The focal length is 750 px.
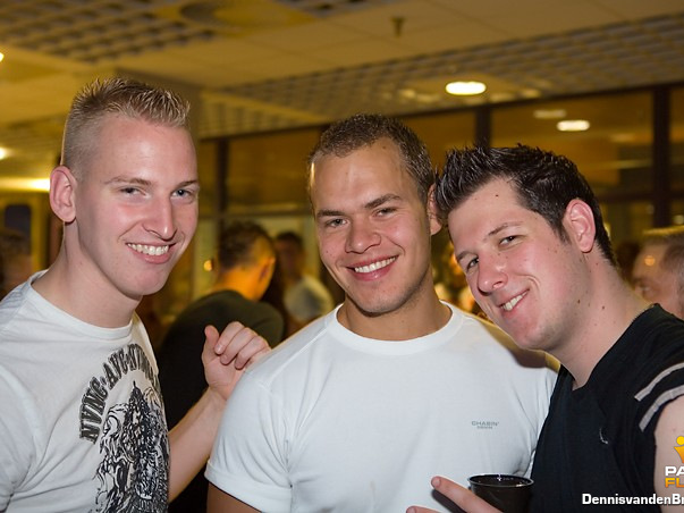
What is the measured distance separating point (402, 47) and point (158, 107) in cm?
425

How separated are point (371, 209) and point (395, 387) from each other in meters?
0.47

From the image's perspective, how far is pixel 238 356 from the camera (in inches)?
83.5

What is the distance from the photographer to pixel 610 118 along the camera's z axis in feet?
24.6

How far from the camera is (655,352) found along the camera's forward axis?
145cm

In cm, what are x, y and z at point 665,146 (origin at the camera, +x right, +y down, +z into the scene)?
(310, -105, 716)

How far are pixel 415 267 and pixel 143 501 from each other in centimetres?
91

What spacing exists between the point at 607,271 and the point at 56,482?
127cm

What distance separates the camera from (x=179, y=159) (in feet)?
5.76

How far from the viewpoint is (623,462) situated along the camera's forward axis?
1447mm

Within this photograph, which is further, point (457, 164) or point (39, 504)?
point (457, 164)

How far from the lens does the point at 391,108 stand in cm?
811

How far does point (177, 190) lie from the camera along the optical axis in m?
1.77

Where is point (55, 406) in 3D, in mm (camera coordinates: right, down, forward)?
(-594, 311, 1557)

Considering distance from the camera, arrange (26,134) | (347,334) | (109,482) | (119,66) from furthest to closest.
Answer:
1. (26,134)
2. (119,66)
3. (347,334)
4. (109,482)

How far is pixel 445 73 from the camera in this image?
658 centimetres

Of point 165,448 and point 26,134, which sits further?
point 26,134

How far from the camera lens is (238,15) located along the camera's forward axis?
194 inches

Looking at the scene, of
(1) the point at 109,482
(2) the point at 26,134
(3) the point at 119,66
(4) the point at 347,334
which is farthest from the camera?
(2) the point at 26,134

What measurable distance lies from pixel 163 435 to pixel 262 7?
11.7 feet

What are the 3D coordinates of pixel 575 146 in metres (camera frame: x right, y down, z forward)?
(2.44, -1.14, 7.79)

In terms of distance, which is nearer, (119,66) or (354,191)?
(354,191)

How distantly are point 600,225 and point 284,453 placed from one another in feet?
3.11
